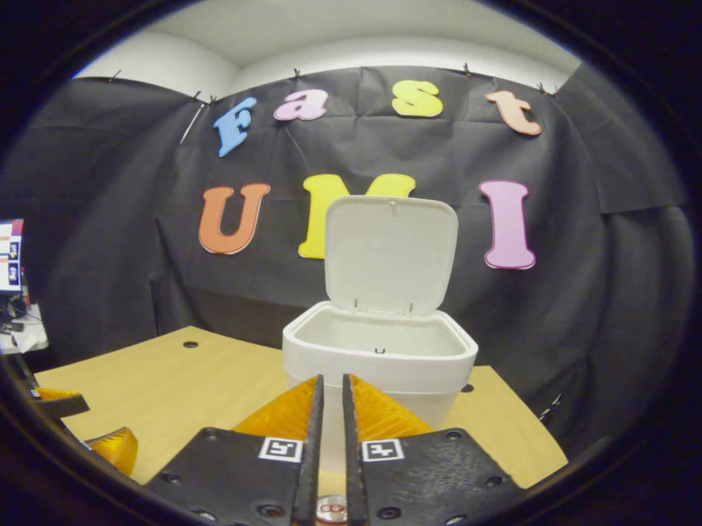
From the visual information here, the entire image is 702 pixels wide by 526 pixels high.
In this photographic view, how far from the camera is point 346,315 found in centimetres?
37.0

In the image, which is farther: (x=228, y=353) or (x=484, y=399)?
(x=228, y=353)

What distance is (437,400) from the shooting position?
188 millimetres

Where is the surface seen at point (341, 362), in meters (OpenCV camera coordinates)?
(-0.007, 0.100, 0.195)

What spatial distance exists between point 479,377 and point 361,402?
0.672 metres

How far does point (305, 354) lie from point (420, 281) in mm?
235

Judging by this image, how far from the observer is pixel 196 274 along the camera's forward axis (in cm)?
79.1

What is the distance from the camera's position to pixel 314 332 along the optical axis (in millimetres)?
307

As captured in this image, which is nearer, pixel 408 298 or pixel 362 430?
pixel 362 430

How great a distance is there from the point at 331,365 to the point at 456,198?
649 millimetres

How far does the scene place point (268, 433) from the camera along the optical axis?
6.9cm

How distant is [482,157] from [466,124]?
0.546 feet

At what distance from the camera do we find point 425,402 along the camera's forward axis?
18.9 cm

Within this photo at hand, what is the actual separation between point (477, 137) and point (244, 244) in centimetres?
91.3

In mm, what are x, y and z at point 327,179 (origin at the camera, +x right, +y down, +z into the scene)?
(-73, -308, 731)

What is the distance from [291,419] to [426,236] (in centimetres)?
33.2

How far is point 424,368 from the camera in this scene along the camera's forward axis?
185 mm

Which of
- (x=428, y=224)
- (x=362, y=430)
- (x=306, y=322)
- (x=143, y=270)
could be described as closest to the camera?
(x=362, y=430)

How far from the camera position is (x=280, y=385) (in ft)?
1.677

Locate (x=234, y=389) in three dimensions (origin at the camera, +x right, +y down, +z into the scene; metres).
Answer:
(-0.282, 0.348, 0.455)

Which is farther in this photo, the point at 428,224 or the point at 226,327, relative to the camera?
the point at 226,327

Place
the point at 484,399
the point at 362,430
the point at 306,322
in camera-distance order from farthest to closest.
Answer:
the point at 484,399, the point at 306,322, the point at 362,430

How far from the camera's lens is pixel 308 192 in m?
0.746
